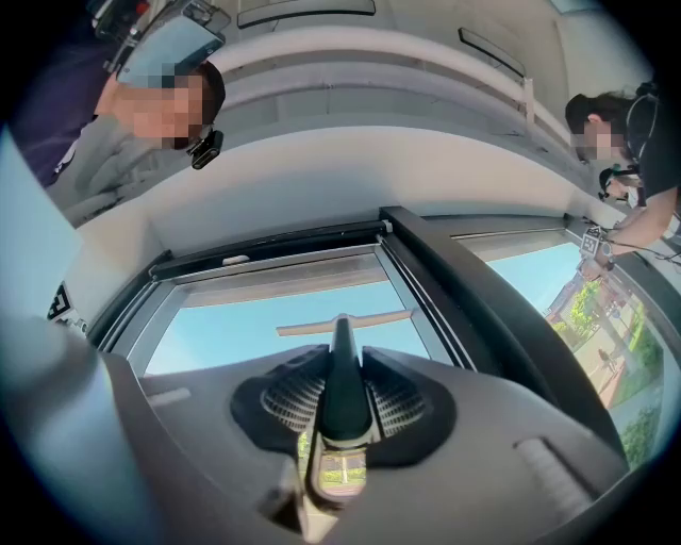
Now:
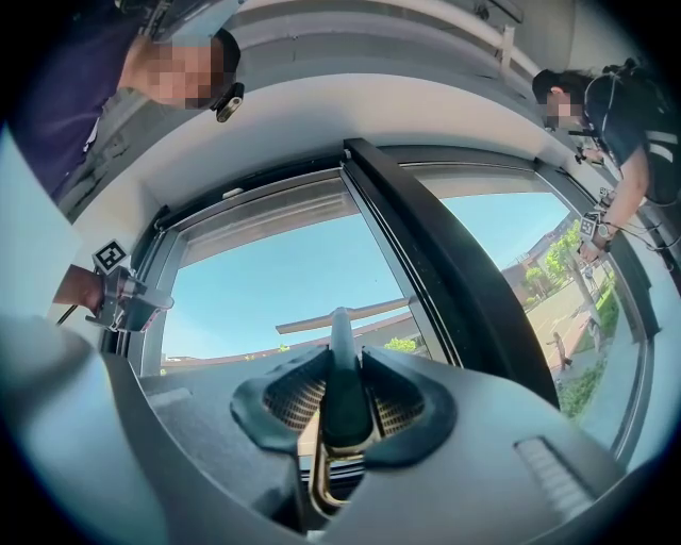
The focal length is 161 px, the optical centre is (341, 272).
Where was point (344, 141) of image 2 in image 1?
[380, 208]
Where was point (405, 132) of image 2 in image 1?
[446, 197]
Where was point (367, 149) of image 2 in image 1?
[405, 215]
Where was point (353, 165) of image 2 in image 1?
[391, 236]
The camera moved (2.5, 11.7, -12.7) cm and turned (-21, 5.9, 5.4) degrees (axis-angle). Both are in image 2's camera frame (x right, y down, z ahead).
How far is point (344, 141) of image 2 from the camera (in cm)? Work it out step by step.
Match in image 1: (380, 208)
Lens distortion: too large to triangulate
Depth by eye ≈ 49.1 cm
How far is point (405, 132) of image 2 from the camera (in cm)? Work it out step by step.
Match in image 1: (446, 197)
Lens distortion: too large to triangulate
Depth by eye ≈ 49.5 cm
